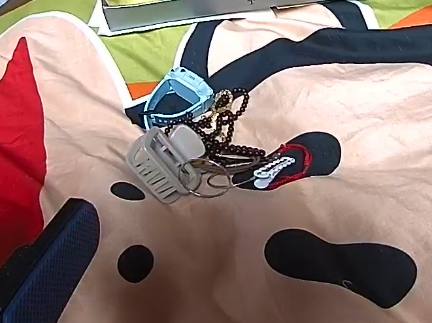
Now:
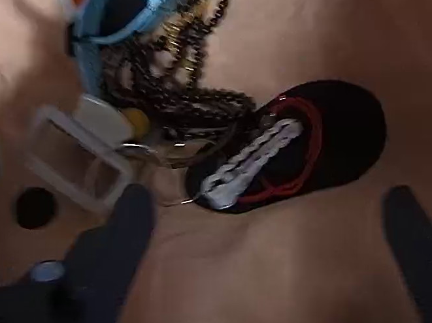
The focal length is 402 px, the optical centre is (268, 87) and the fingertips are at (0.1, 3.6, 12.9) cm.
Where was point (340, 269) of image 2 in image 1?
[334, 201]
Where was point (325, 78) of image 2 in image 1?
[309, 131]
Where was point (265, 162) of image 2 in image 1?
[281, 169]
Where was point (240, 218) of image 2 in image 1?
[270, 191]
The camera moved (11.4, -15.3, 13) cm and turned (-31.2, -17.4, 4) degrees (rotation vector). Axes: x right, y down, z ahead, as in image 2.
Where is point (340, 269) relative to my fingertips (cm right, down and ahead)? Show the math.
In image 1: (334, 201)
Lens distortion: large, but it has little effect on this depth
Corrected for the turn = (334, 201) rotated by (31.2, 17.4, -4) degrees = (474, -35)
Disparity in y = -35 − 269 = -304 px
Pixels from centre = -35 − 87 = -122 px
Depth = (focal length × move down − pixels from centre × move ahead) / disparity = (402 × (-15.3) − (-122) × 13) / (-304) = (-6150.6 − (-1586)) / (-304) = -4564.6 / (-304) = 15.0 cm
Right of the camera ≈ 2.9 cm
Down from the camera ≈ 7.4 cm
From the fingertips = (right, down, depth) − fingertips = (2.9, 7.4, 15.0) − (0.1, 3.6, 12.9) = (2.8, 3.8, 2.1) cm
Is that point where the fingertips would close? no
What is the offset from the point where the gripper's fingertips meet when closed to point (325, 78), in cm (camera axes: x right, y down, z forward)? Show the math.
In image 1: (309, 131)
Lens distortion: small
Corrected for the turn = (309, 131) rotated by (31.2, 17.4, -4) degrees = (450, -117)
Disparity in y = -117 − 78 = -195 px
Pixels from centre = -117 − 87 = -204 px
Depth = (focal length × move down − pixels from centre × move ahead) / disparity = (402 × (-15.3) − (-204) × 13) / (-195) = (-6150.6 − (-2652)) / (-195) = -3498.6 / (-195) = 17.9 cm
Right of the camera = (x − centre x) × depth / focal length = (325 − 268) × 17.9 / 402 = 2.5 cm
Down from the camera = (y − centre y) × depth / focal length = (78 − 87) × 17.9 / 402 = -0.4 cm
From the fingertips = (right, down, depth) − fingertips = (2.5, -0.4, 17.9) − (0.1, 3.6, 12.9) = (2.4, -4.0, 5.0) cm
Is that point where the fingertips would close? no
